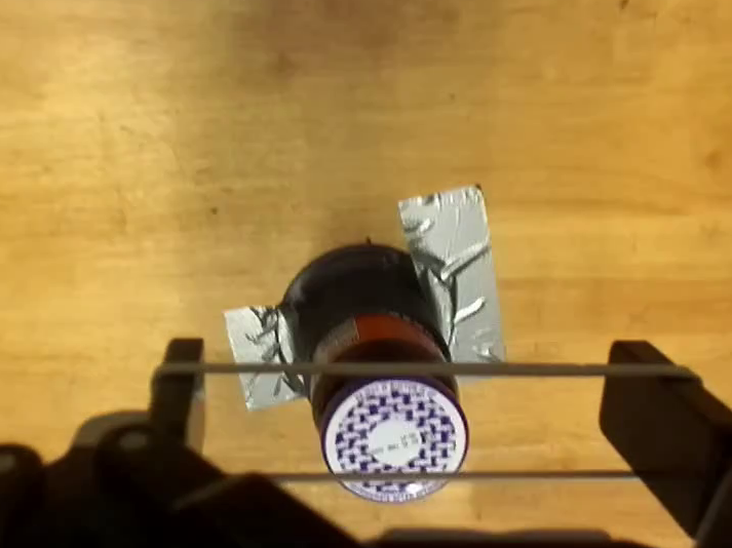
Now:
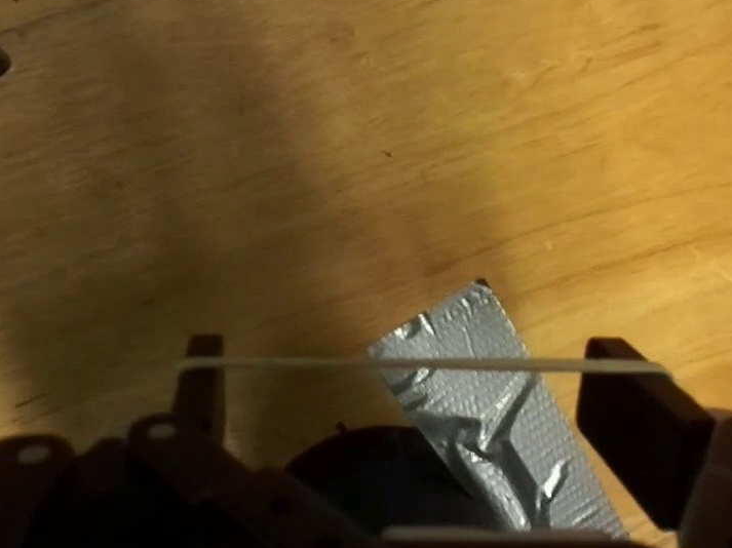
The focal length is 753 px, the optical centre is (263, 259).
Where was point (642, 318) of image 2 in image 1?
[561, 236]
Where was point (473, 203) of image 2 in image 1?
[491, 141]
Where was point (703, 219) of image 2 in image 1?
[625, 192]
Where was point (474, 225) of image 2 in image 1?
[487, 153]
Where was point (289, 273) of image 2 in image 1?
[370, 147]
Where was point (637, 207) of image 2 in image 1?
[587, 173]
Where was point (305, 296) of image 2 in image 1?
[375, 162]
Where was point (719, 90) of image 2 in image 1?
[668, 120]
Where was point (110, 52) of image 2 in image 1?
out of view
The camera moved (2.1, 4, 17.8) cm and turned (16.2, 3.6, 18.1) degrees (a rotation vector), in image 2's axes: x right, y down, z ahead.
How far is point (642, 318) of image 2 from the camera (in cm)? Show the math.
Match in image 1: (561, 236)
Lens distortion: small
Without the rotation = (561, 236) rotated by (-16.2, -3.6, -18.1) degrees = (524, 362)
Parallax in x = 524 - 642 = -118 px
Pixels from centre = 524 - 263 = 261 px
Depth = (focal length * move right - pixels from centre * move ahead) / parallax = (753 * 2.1 - 261 * 17.8) / (-118) = (1581.3 - 4645.8) / (-118) = -3064.5 / (-118) = 26.0 cm
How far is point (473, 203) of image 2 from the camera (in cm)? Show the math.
Match in image 1: (491, 141)
Lens distortion: small
Without the rotation = (491, 141) rotated by (-16.2, -3.6, -18.1) degrees = (424, 296)
Parallax in y = 296 - 203 = 93 px
Pixels from centre = 296 - 259 = 37 px
Depth = (focal length * move down - pixels from centre * move ahead) / parallax = (753 * 4 - 37 * 17.8) / 93 = (3012 - 658.6) / 93 = 2353.4 / 93 = 25.3 cm
